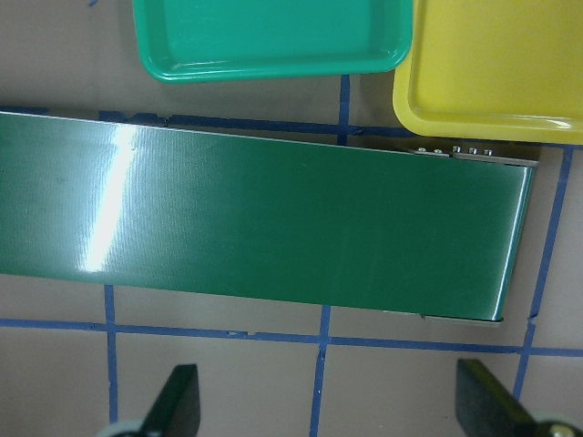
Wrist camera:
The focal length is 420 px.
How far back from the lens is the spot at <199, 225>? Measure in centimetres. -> 38.4 centimetres
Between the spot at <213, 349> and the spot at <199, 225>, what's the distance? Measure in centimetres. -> 18.1 centimetres
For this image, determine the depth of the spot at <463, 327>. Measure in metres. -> 0.484 metres
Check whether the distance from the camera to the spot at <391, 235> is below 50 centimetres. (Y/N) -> Y
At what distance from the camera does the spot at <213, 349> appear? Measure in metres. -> 0.492 metres
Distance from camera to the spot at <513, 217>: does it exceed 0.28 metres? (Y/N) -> Y
